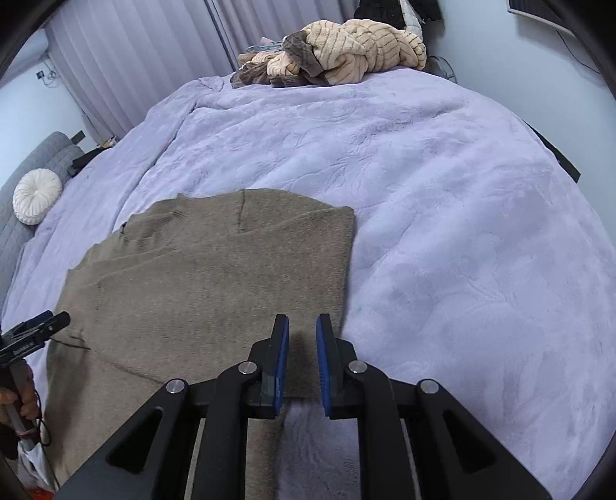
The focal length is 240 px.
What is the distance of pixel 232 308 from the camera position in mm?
169

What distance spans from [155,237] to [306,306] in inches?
8.69

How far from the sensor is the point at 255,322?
15.7 cm

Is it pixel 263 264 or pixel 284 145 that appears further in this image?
pixel 284 145

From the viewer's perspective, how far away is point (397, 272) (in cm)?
14.7

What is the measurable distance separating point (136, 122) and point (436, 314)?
7.237 feet

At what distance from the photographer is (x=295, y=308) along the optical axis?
154 millimetres

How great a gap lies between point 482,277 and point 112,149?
1.318 m

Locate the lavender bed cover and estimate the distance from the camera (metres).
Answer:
(443,231), 0.145 metres

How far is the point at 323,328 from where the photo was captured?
0.106m

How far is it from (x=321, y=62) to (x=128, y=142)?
84.0 centimetres

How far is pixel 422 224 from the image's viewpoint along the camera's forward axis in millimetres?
156

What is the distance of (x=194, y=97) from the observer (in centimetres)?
80.3

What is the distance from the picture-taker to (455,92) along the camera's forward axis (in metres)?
0.243

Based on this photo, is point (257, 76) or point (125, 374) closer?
point (125, 374)

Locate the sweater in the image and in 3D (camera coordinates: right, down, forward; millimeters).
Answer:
(216, 277), at (-71, 13, 188)

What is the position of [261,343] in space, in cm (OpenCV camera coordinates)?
(-1.7, 3.4, 9.5)

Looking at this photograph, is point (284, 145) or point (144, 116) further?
point (144, 116)

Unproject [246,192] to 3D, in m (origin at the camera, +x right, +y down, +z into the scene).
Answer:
(-0.057, -0.071, 0.232)
